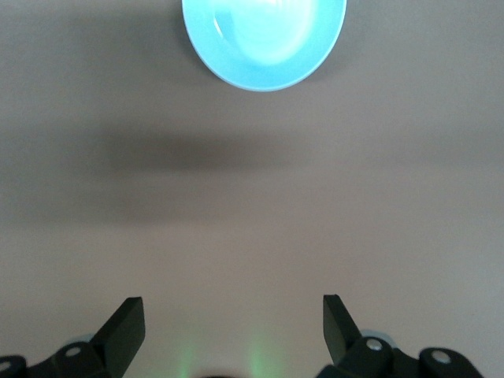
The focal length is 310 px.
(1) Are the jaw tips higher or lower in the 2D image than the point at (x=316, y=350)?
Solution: higher
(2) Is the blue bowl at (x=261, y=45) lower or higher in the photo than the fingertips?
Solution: higher
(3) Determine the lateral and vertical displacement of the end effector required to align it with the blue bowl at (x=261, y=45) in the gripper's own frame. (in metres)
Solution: right: 0.019, up: 0.175
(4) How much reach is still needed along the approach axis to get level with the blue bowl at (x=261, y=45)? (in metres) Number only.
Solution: 0.126
